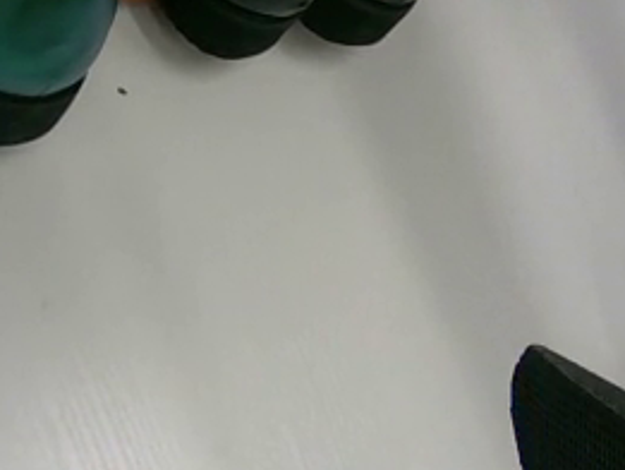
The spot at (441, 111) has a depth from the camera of 0.584m.
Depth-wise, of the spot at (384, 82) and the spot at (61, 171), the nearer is the spot at (61, 171).
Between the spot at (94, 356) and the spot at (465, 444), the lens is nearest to the spot at (94, 356).
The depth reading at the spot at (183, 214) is 0.453m.
